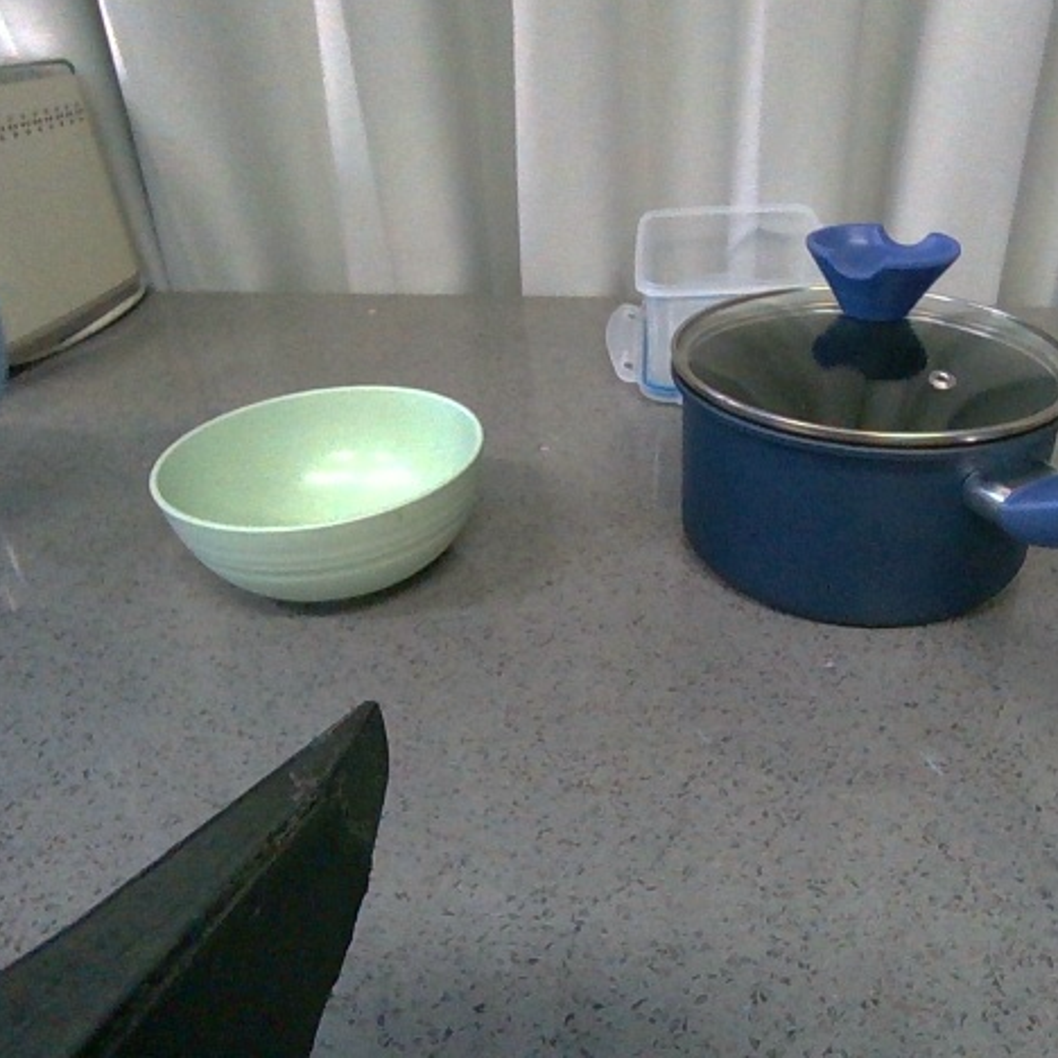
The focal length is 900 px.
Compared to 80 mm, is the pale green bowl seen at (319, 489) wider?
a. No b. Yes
b. Yes
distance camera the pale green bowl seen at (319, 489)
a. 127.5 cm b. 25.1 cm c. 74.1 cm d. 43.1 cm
d. 43.1 cm
